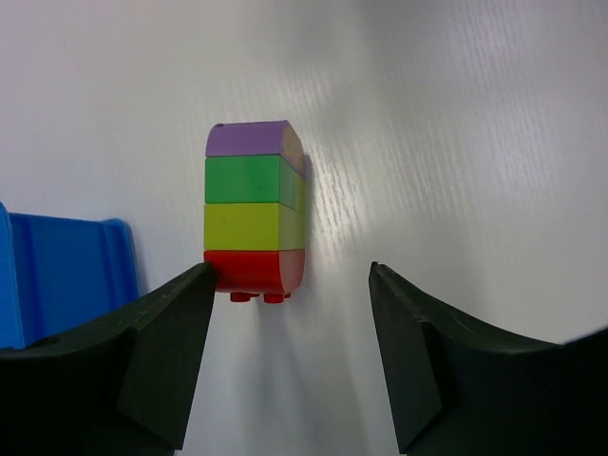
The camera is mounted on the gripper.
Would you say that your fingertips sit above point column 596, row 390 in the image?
Yes

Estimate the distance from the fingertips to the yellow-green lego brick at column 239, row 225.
Around 2.8 cm

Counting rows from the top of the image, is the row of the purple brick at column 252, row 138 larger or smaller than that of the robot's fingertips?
Smaller

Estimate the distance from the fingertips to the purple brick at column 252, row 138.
Around 5.8 cm

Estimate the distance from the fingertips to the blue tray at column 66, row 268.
Around 10.8 cm

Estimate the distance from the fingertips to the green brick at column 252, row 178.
Around 4.2 cm

